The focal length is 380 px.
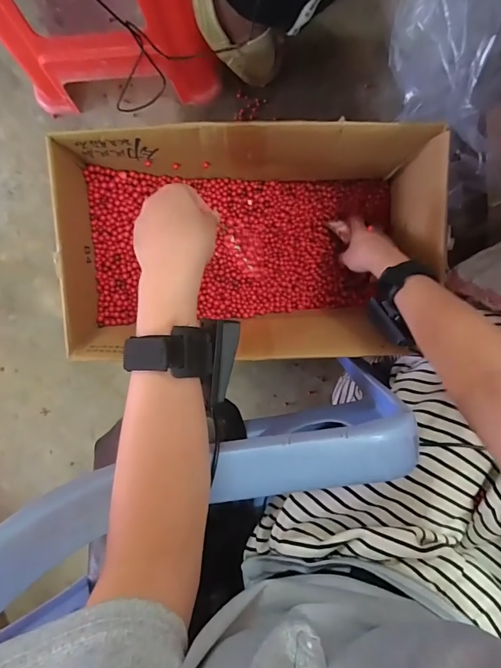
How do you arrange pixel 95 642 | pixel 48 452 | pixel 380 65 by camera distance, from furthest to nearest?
pixel 48 452, pixel 380 65, pixel 95 642

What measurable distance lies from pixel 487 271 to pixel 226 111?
66.8cm

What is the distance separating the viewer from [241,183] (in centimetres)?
52.4

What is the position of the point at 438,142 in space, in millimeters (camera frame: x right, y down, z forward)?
(212, -215, 425)

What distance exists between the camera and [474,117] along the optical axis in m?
0.655

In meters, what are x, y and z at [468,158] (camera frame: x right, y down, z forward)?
(0.420, -0.337, 0.727)

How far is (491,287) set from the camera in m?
0.455

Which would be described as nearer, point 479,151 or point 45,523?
point 45,523

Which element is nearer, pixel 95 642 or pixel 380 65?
pixel 95 642

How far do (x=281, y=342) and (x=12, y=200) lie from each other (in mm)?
751

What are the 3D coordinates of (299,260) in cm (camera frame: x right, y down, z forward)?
(7.1, -10.7, 55.1)

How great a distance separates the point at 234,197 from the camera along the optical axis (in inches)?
20.60

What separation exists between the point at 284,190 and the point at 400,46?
46.4cm

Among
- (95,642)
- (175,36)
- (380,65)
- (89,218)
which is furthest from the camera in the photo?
(380,65)

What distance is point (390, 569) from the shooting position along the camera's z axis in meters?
0.374

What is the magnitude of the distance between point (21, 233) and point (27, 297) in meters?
0.146

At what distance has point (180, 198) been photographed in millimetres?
285

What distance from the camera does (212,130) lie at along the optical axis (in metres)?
0.415

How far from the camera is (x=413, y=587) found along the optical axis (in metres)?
0.363

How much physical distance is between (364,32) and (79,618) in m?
1.087

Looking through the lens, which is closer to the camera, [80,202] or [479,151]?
[80,202]

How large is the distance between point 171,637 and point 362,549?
24.0 centimetres

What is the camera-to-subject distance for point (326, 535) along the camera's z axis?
15.29 inches
